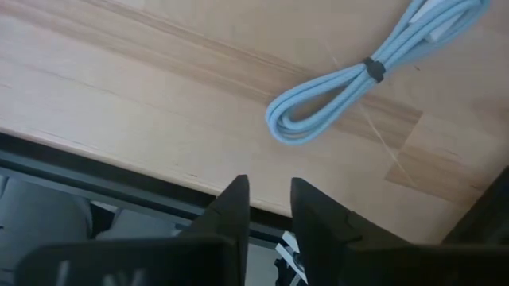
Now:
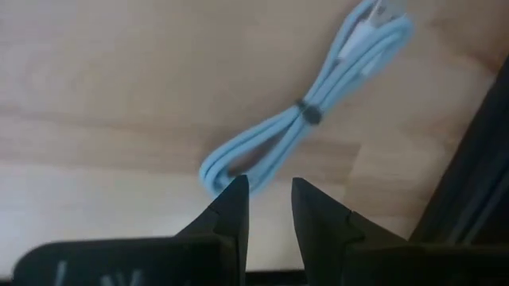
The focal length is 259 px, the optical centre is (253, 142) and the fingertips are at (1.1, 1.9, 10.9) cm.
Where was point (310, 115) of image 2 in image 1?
[373, 73]
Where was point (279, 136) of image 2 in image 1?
[342, 87]
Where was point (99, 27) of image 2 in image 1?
out of view
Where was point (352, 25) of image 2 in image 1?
out of view
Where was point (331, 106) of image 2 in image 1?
[393, 67]
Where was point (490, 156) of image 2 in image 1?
out of view
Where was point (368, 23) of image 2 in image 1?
out of view
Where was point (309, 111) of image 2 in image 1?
[374, 69]
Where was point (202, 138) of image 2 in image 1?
[282, 74]
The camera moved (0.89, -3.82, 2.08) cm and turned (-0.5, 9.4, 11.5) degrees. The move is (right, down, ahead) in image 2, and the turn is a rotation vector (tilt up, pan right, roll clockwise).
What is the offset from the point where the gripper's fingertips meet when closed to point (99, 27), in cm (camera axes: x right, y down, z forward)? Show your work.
Match in image 1: out of view, so can't triangulate
Depth by eye ≈ 9.5 cm
Right of the camera = (x − centre x) × depth / focal length = (99 − 253) × 9.5 / 259 = -5.6 cm
Down from the camera = (y − centre y) × depth / focal length = (27 − 142) × 9.5 / 259 = -4.2 cm
Offset = (right, down, depth) − fingertips = (-5.6, -4.2, 9.5) − (1.1, 1.9, 10.9) = (-6.7, -6.1, -1.4) cm
If I closed now, would that point be between the fingertips? no
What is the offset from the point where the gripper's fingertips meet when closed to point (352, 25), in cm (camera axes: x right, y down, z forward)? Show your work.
Match in image 1: out of view, so can't triangulate
Depth by eye ≈ 10.8 cm
Right of the camera = (x − centre x) × depth / focal length = (352 − 253) × 10.8 / 259 = 4.1 cm
Down from the camera = (y − centre y) × depth / focal length = (25 − 142) × 10.8 / 259 = -4.9 cm
Offset = (right, down, depth) − fingertips = (4.1, -4.9, 10.8) − (1.1, 1.9, 10.9) = (3.0, -6.8, -0.1) cm
If I closed now, would that point be between the fingertips? no
